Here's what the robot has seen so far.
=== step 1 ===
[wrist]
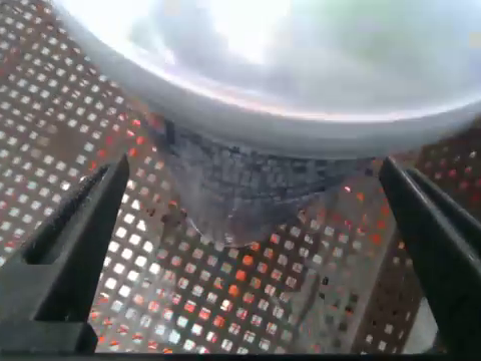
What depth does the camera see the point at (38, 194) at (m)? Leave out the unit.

0.227

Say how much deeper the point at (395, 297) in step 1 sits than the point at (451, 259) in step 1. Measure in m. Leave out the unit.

0.124

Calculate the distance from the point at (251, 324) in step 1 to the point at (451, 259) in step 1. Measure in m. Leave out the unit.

0.158

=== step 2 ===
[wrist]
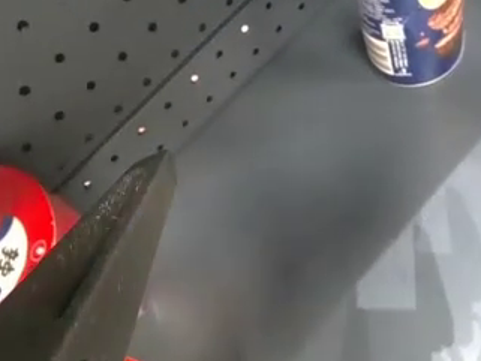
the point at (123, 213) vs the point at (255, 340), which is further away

point at (255, 340)

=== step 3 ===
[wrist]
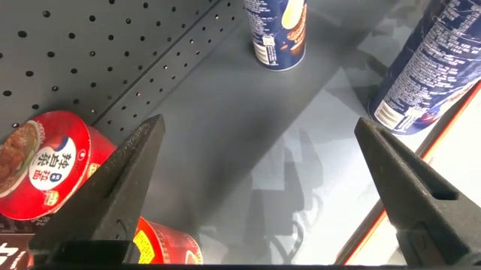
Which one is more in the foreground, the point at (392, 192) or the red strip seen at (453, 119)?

point at (392, 192)

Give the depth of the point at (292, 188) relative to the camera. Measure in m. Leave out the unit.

0.264

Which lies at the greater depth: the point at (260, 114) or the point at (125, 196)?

point at (260, 114)

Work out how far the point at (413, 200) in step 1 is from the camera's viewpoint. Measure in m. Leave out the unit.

0.108

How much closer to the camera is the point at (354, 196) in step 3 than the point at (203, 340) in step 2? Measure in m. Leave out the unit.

0.049

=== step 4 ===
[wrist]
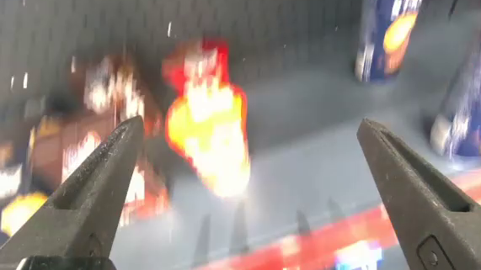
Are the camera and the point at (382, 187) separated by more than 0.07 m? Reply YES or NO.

YES

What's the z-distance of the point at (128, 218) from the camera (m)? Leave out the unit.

0.339

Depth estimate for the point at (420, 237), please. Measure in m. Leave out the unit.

0.085

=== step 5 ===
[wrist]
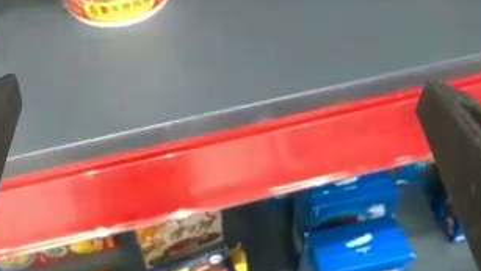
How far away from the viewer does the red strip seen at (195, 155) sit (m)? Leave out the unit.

0.238

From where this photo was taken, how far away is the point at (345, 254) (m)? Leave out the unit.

0.493

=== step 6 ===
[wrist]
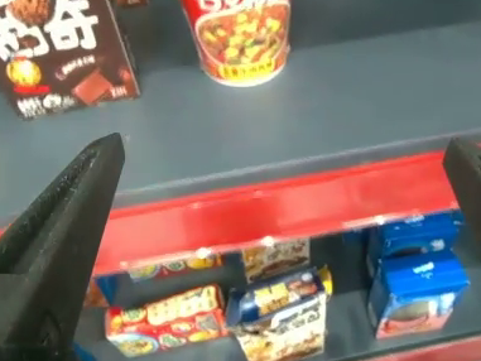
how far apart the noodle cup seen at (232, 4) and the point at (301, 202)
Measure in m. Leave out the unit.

0.122

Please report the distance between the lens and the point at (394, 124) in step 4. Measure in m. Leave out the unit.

0.382

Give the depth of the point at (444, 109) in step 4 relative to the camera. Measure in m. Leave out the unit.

0.310

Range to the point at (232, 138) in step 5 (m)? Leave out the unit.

0.241

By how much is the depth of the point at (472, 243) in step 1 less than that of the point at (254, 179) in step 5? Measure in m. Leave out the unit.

0.160

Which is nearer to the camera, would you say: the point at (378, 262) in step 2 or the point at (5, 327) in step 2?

point at (5, 327) in step 2

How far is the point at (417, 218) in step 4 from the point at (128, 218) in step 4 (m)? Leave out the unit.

0.328

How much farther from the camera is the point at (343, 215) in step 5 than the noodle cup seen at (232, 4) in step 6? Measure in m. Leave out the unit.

0.294

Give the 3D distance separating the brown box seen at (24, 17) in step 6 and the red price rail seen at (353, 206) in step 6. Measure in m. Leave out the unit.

0.220

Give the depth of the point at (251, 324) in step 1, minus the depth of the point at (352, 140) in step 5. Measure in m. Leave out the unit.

-0.036

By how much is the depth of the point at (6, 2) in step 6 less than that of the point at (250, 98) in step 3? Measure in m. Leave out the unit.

0.080

